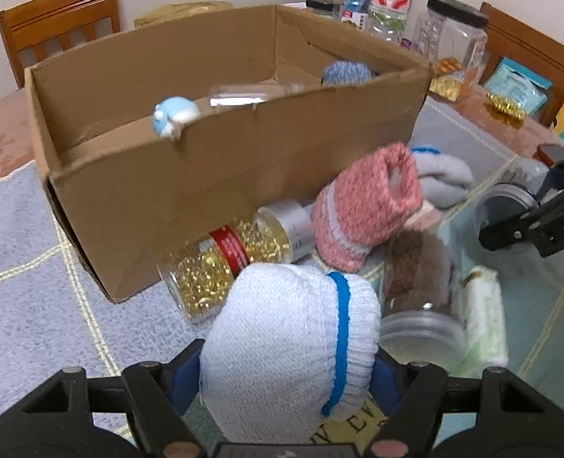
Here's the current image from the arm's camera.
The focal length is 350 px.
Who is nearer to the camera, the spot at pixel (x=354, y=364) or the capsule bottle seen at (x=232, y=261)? the spot at pixel (x=354, y=364)
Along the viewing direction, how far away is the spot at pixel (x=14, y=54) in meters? 0.721 m
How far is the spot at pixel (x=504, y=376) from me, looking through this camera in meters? 0.080 m
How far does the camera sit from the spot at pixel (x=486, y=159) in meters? 0.355 m
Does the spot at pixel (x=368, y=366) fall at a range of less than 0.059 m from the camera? no
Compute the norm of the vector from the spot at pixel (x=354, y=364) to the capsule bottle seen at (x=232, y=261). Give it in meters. 0.093 m
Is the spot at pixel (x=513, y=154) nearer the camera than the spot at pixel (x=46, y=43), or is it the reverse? the spot at pixel (x=513, y=154)
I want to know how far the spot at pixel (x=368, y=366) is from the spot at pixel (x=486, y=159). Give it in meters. 0.342 m
